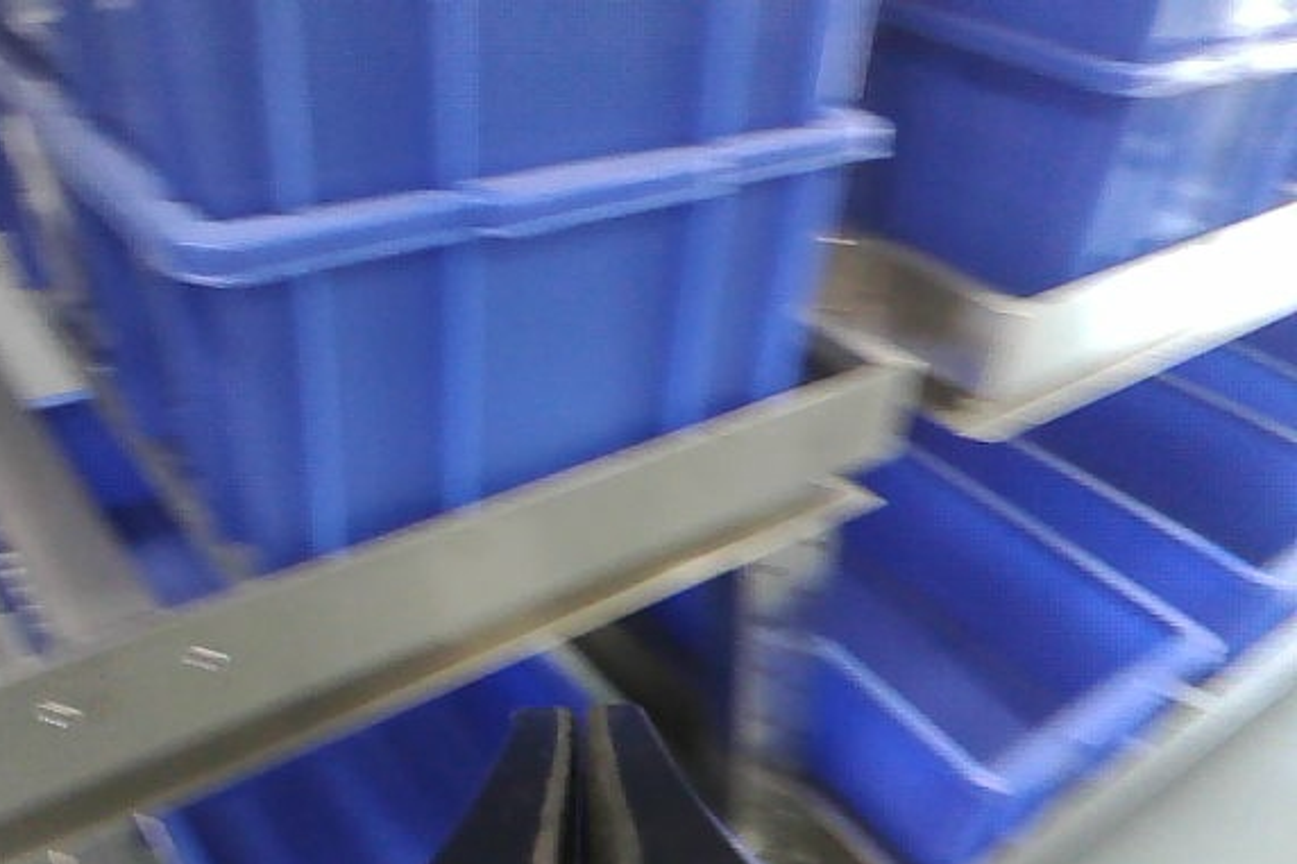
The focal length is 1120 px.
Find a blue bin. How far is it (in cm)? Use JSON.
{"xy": [1053, 164], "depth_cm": 75.2}
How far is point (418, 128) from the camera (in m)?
0.432
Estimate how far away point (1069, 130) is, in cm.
73.5
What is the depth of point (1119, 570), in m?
1.354
